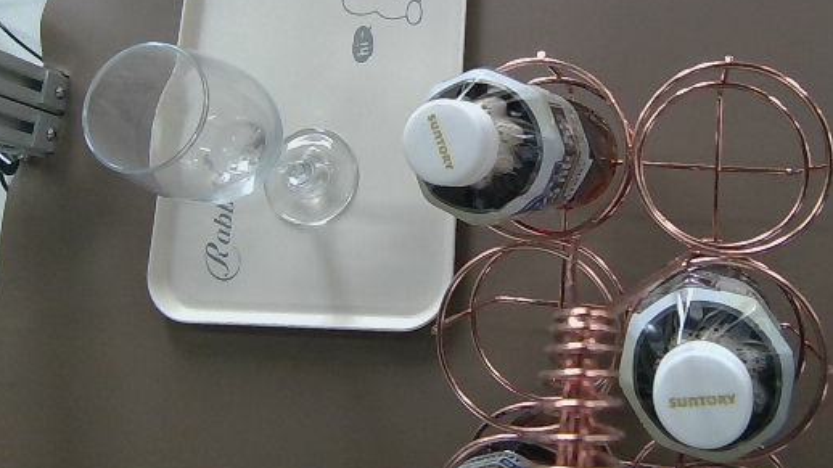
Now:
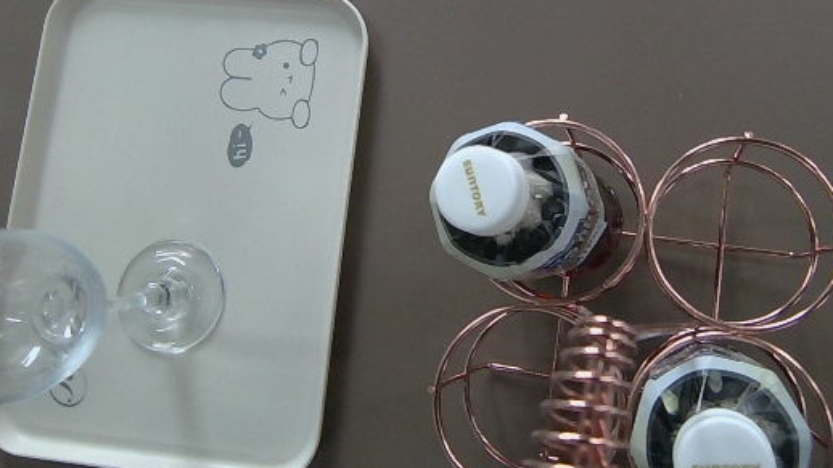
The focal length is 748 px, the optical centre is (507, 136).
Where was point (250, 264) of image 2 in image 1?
[378, 143]
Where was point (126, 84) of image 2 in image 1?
[260, 2]
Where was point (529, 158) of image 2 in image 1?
moved
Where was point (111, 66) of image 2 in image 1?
out of view
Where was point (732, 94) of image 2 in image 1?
out of view
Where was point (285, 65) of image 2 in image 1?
out of view
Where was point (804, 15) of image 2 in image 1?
out of view
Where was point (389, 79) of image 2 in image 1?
out of view
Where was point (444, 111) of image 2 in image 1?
out of view
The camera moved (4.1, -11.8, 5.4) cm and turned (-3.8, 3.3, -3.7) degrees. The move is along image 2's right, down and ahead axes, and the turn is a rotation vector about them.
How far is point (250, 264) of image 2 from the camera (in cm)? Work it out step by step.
Same point in image 1: (378, 143)
Lens distortion: small
With the camera's turn undone = (378, 143) rotated by (3.8, -3.3, 3.7) degrees = (334, 83)
Parallax in y = 83 - 264 = -181 px
Pixels from centre = 83 - 136 = -53 px
Depth = (focal length · move down - pixels from centre · move ahead) / parallax = (748 · (-11.8) - (-53) · 5.4) / (-181) = (-8826.4 - (-286.2)) / (-181) = -8540.2 / (-181) = 47.2 cm
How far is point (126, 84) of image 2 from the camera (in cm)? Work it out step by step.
Same point in image 1: (260, 2)
Lens distortion: small
With the camera's turn undone = (260, 2) rotated by (3.8, -3.3, 3.7) degrees = (218, -71)
Parallax in y = -71 - 84 = -155 px
Pixels from centre = -71 - 136 = -207 px
Depth = (focal length · move down - pixels from centre · move ahead) / parallax = (748 · (-11.8) - (-207) · 5.4) / (-155) = (-8826.4 - (-1117.8)) / (-155) = -7708.6 / (-155) = 49.7 cm
